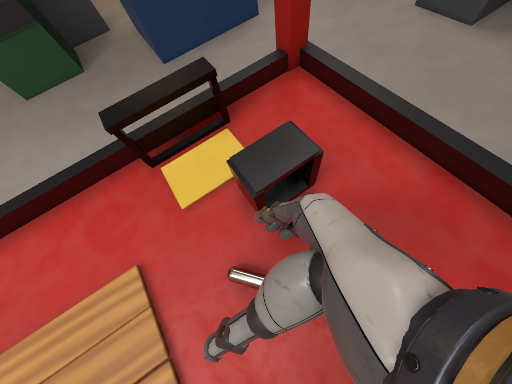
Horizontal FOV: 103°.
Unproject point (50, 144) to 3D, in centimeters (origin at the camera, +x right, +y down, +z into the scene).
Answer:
(-169.1, -39.1, 167.9)

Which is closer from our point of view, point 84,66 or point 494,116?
point 494,116

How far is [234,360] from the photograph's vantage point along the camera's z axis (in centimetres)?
26.3

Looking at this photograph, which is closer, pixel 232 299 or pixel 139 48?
pixel 232 299

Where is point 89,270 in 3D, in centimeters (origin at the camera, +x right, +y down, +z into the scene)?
(-27.9, 13.1, 34.2)

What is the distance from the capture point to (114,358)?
0.896ft

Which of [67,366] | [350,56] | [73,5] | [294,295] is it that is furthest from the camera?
[73,5]

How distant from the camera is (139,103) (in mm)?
313

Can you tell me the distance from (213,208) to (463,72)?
6.640 ft

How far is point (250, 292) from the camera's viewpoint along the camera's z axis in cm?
29.4

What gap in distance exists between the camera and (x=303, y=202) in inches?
5.24

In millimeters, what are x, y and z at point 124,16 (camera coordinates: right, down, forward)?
(-1618, -2160, 2512)

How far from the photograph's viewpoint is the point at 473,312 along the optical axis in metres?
0.049

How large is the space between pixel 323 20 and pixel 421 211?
230.4 centimetres

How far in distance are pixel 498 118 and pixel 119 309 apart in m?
1.988

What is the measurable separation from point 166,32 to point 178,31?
0.351 ft

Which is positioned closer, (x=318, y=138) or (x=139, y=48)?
(x=318, y=138)

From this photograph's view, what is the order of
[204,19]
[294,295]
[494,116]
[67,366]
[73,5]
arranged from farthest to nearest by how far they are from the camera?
[73,5], [204,19], [494,116], [67,366], [294,295]

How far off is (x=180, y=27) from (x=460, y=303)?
241.4cm

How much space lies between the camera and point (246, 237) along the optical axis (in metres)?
0.329

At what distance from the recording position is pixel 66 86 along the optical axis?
201.9 cm

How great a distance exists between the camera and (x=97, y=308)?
304 millimetres

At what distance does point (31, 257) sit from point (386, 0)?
292.5 centimetres
